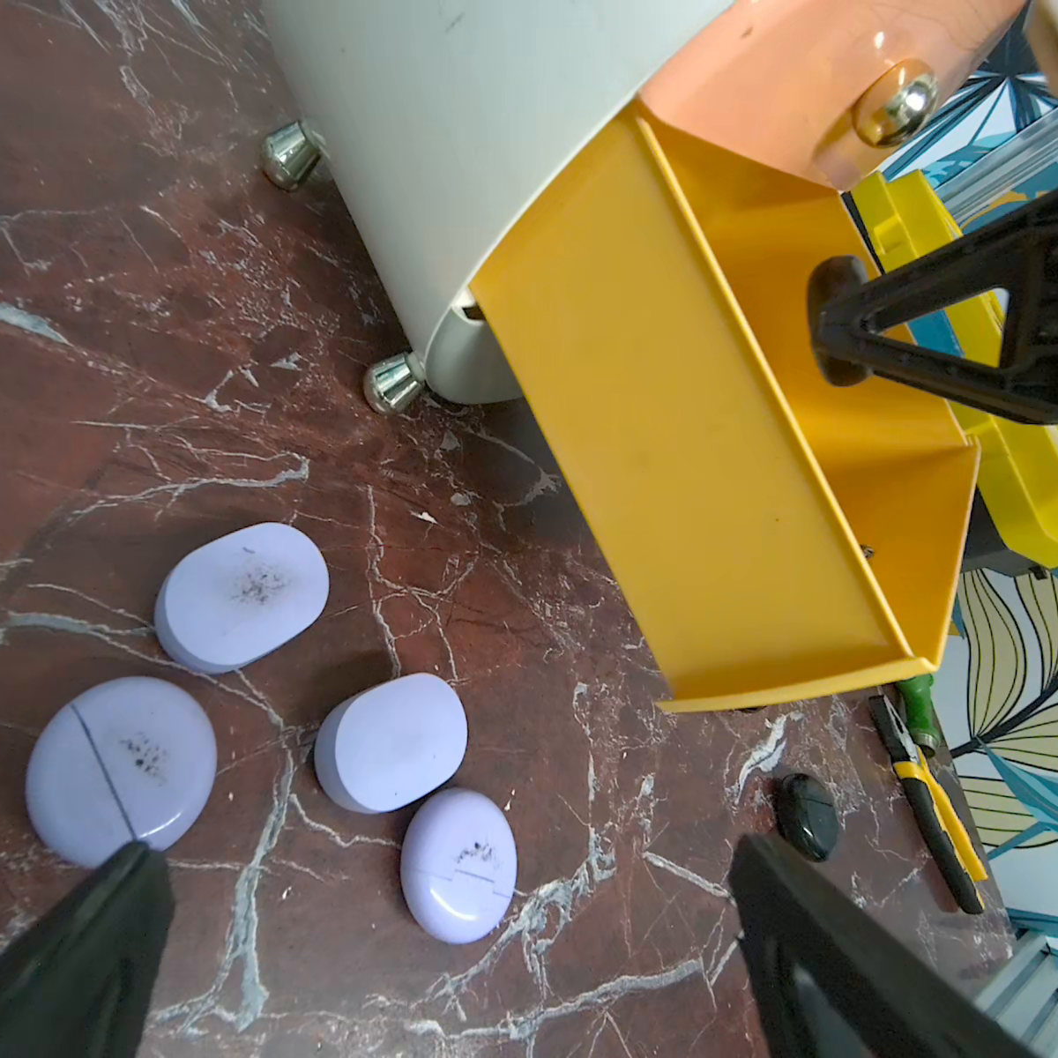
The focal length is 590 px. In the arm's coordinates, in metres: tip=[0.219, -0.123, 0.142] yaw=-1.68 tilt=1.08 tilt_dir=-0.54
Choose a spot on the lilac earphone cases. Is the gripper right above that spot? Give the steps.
Lilac earphone cases: pixel (391, 742)
Going straight down, the gripper lands at: (194, 852)
Error right in the image ≈ 0.056 m
Error up in the image ≈ 0.033 m
Image right, in the arm's axes = (cos(yaw), sin(yaw)) = (cos(-1.68), sin(-1.68)) = (-0.109, -0.994)
Image up, in the arm's axes = (-sin(yaw), cos(yaw)) = (0.994, -0.109)
Move = error right × image right + error up × image up = 0.056 × (-0.109, -0.994) + 0.033 × (0.994, -0.109) = (0.027, -0.059) m
Goal = tip + move = (0.219, -0.123) + (0.027, -0.059) = (0.246, -0.182) m
Length of the move = √(0.027² + (-0.059)²) = 0.065 m
Lined up (within 0.02 m)? 0.065 ≥ 0.02, so no
